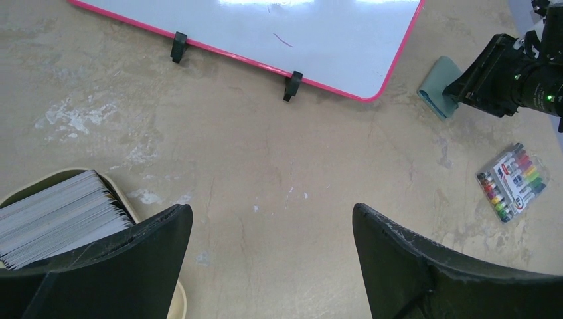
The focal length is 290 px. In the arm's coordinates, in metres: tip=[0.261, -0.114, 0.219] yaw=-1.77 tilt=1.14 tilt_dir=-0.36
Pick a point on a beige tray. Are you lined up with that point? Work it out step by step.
Beige tray: at (53, 179)
Going straight down, the gripper lands at: (221, 230)
Offset right in the image ~ -0.159 m
Offset up in the image ~ 0.040 m
Image right, in the arm's axes = (cos(yaw), sin(yaw)) = (cos(-1.77), sin(-1.77)) = (-0.198, -0.980)
Image up, in the arm's axes = (-sin(yaw), cos(yaw)) = (0.980, -0.198)
Move = offset right * image right + offset up * image up = -0.159 * (-0.198, -0.980) + 0.040 * (0.980, -0.198) = (0.071, 0.148) m
Target = tip + move = (0.261, -0.114) + (0.071, 0.148) = (0.332, 0.034) m
Distance to move = sqrt(0.071**2 + 0.148**2) = 0.164 m
Lined up (within 0.02 m)? 0.164 >= 0.02, so no
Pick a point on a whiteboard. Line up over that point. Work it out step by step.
Whiteboard: at (334, 40)
Going straight down, the gripper lands at: (221, 230)
Offset right in the image ~ 0.116 m
Offset up in the image ~ 0.233 m
Image right, in the arm's axes = (cos(yaw), sin(yaw)) = (cos(-1.77), sin(-1.77)) = (-0.198, -0.980)
Image up, in the arm's axes = (-sin(yaw), cos(yaw)) = (0.980, -0.198)
Move = offset right * image right + offset up * image up = 0.116 * (-0.198, -0.980) + 0.233 * (0.980, -0.198) = (0.205, -0.160) m
Target = tip + move = (0.261, -0.114) + (0.205, -0.160) = (0.466, -0.274) m
Distance to move = sqrt(0.205**2 + (-0.160)**2) = 0.260 m
Lined up before moving (within 0.02 m)? 0.260 >= 0.02, so no
